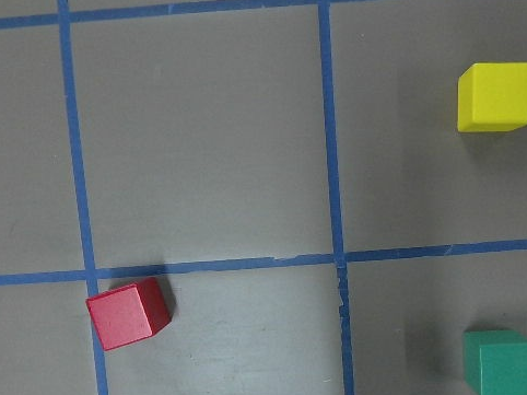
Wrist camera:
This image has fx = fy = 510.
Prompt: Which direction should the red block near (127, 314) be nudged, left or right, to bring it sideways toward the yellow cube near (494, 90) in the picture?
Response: right

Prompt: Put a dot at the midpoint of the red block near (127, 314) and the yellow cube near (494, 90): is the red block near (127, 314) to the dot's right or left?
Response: left

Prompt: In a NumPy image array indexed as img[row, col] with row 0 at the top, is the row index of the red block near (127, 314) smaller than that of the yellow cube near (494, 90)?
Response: no

